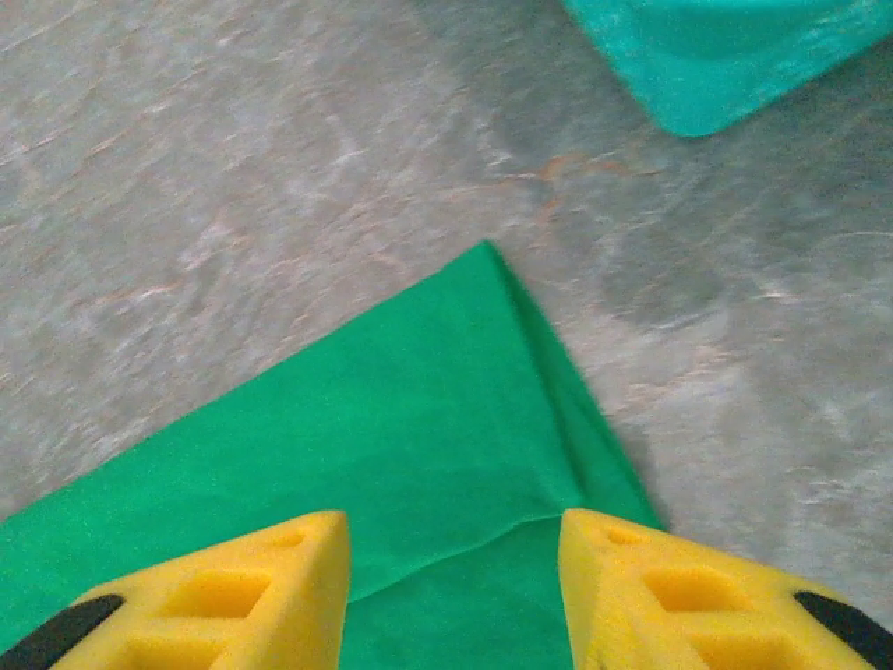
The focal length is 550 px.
In image terms, the vertical direction the teal plastic basket located at [702, 63] must move to reach the green cloth located at [441, 419] is down.
The side of the image the teal plastic basket located at [702, 63] must move toward to reach the green cloth located at [441, 419] is the left.
the depth move for the teal plastic basket located at [702, 63] to reach the green cloth located at [441, 419], relative to the camera, is farther
